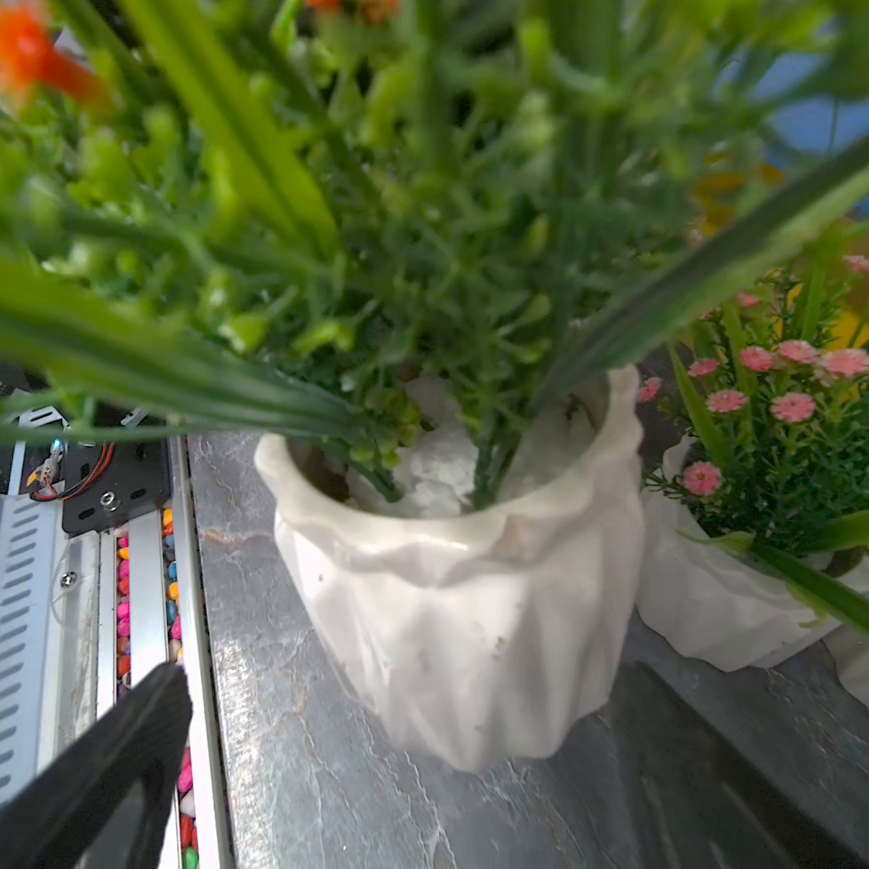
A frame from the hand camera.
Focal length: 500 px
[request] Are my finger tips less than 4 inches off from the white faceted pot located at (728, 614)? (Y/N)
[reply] N
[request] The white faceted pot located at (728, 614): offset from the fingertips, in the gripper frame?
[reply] 5.5 inches to the right / 3.0 inches down / 3.6 inches forward
